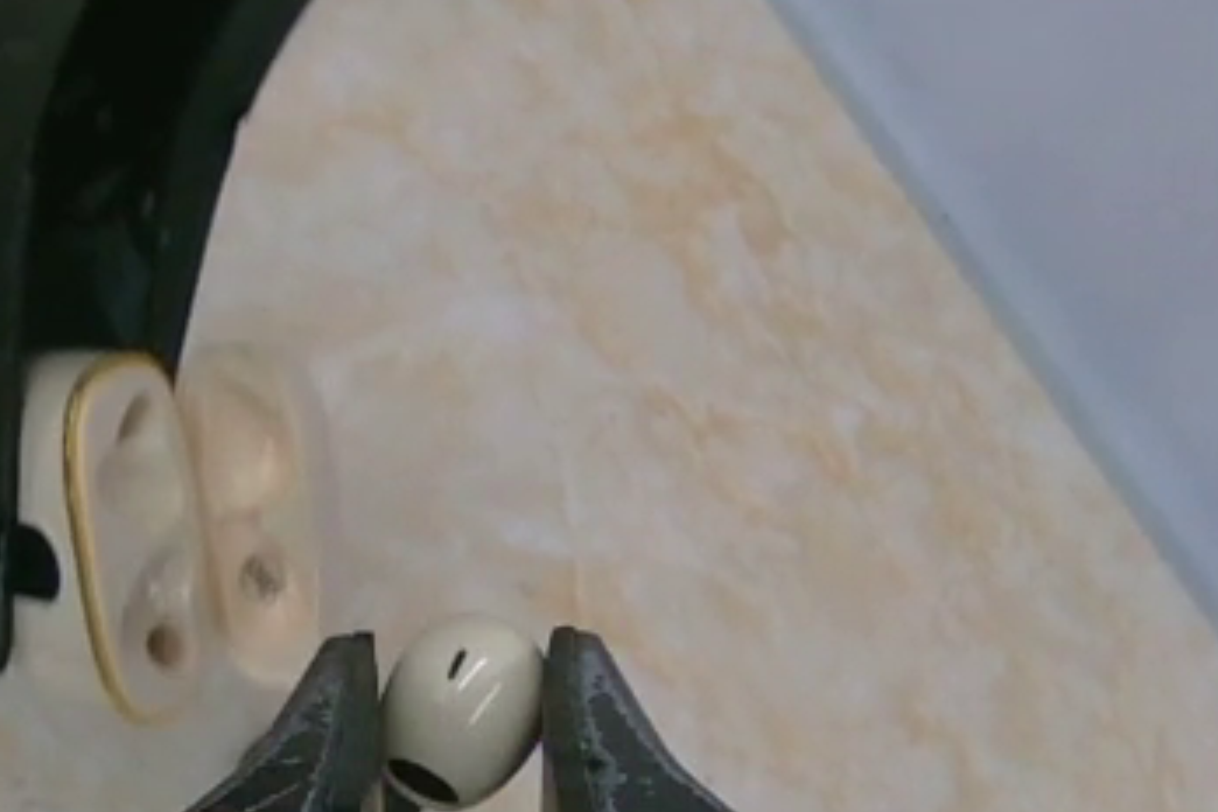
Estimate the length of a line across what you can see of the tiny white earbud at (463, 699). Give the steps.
True size ≈ 1.7 cm
Edges: (463, 617), (463, 806)
Apparent size = 806 − 617 = 189 px
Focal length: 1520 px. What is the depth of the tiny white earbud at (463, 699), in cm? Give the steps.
Distance from the camera = focal length × true size ÷ apparent size = 1520 × 1.7 ÷ 189 = 13.7 cm
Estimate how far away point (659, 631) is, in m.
0.522
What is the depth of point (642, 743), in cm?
11.3
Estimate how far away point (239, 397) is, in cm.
22.7
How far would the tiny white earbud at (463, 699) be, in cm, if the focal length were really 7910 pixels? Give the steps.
Distance from the camera = focal length × true size ÷ apparent size = 7910 × 1.7 ÷ 189 = 71.1 cm
